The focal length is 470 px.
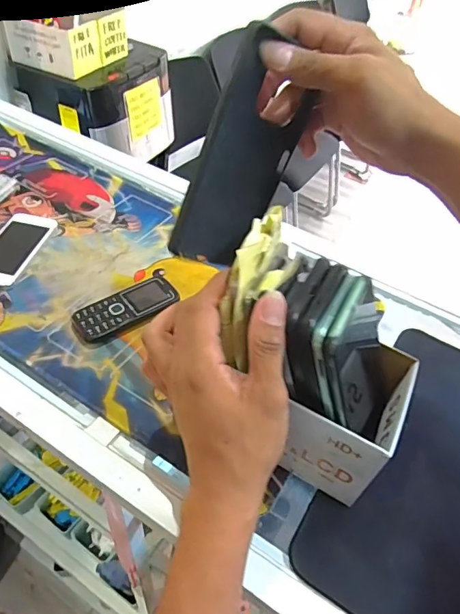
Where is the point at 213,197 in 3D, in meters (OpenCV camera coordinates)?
(-0.012, -0.080, 0.345)

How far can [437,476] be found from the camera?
0.404 m

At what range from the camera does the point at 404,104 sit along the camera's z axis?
0.981ft

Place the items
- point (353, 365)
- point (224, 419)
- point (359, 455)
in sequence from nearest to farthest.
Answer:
point (224, 419), point (359, 455), point (353, 365)

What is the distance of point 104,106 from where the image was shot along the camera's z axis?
1.118 m

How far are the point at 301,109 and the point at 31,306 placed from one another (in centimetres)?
34.0

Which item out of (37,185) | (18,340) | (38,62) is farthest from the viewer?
(38,62)

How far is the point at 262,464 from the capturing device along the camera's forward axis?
0.980ft

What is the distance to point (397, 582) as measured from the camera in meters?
0.346

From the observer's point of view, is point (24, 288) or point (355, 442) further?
point (24, 288)

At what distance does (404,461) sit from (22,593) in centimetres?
119.2

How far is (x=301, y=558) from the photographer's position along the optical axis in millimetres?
353

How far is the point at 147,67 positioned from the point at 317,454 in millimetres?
1064

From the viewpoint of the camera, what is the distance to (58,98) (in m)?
1.155

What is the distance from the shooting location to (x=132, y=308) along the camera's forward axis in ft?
1.634

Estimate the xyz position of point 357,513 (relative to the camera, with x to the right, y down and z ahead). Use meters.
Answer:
(0.103, 0.167, 0.378)

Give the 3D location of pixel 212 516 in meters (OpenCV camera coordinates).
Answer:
(-0.011, 0.131, 0.293)

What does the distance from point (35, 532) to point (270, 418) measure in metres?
0.996

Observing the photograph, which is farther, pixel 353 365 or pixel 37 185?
pixel 37 185

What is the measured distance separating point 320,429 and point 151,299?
24.7 centimetres

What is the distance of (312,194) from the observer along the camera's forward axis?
8.171 ft

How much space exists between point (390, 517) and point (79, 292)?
0.378 metres

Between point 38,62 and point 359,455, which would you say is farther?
point 38,62
